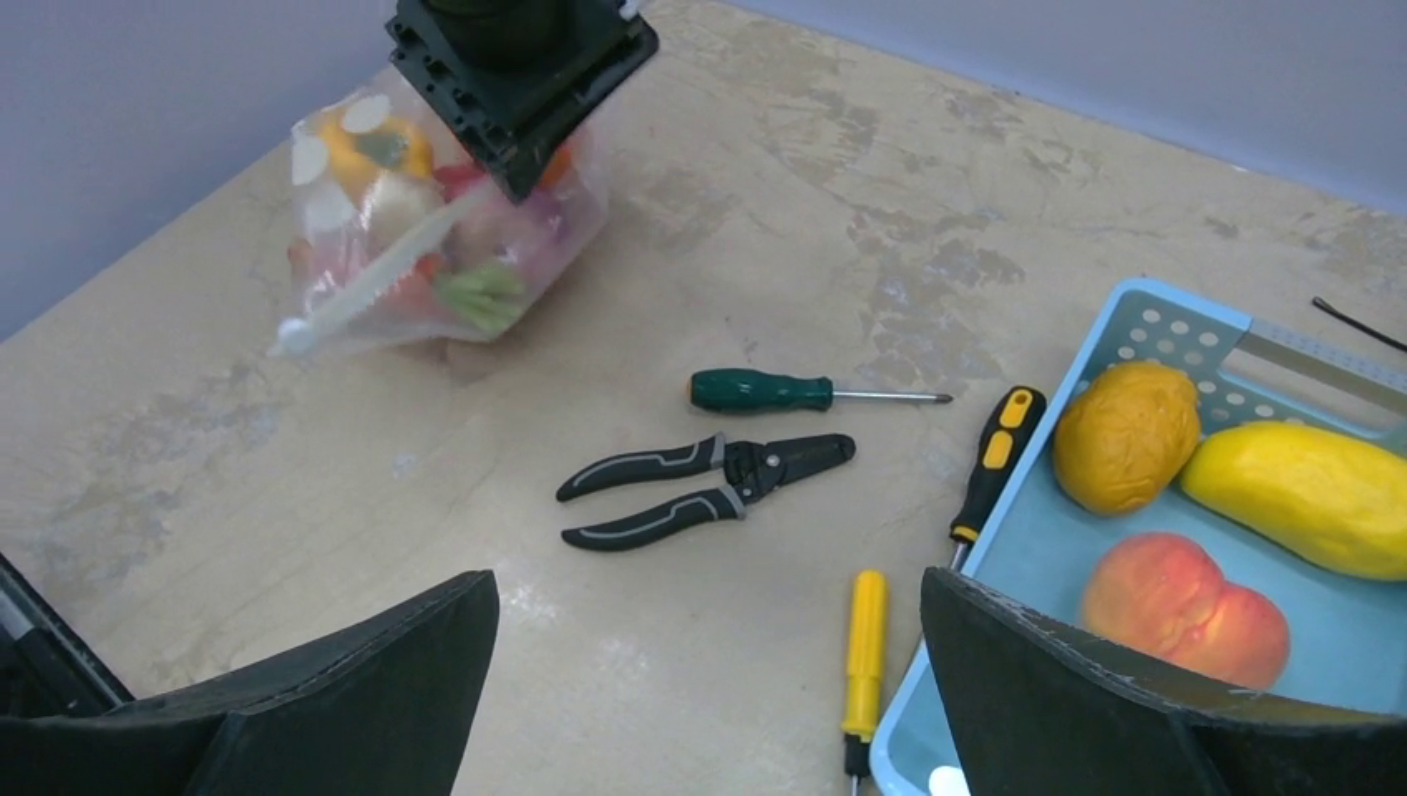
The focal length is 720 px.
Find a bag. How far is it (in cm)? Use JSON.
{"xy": [427, 261], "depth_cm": 39.3}
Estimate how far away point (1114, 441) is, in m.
0.367
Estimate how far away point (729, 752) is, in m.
0.350
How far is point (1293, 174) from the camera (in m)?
0.523
